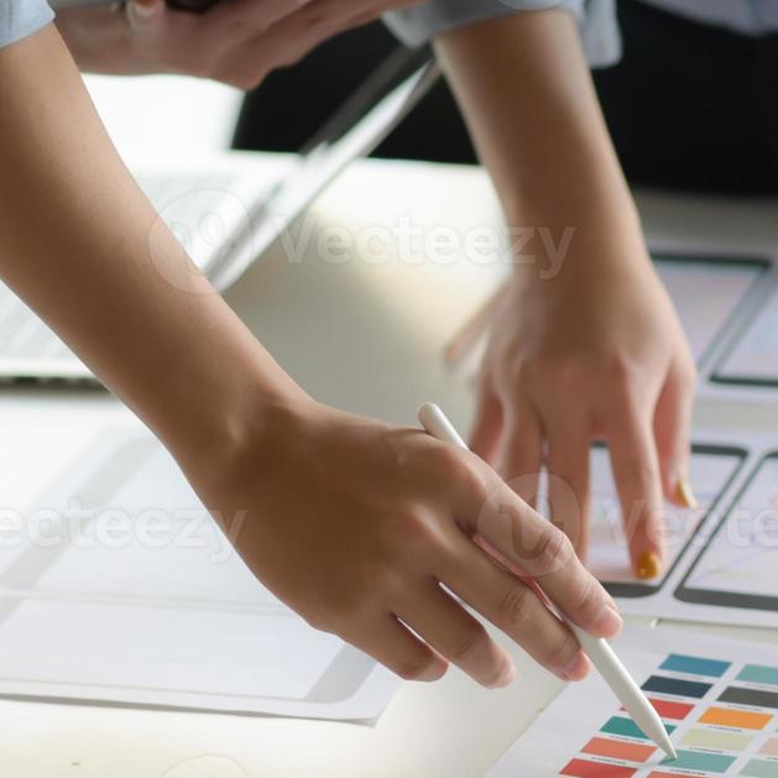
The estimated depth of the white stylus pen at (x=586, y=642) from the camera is 1.102m.
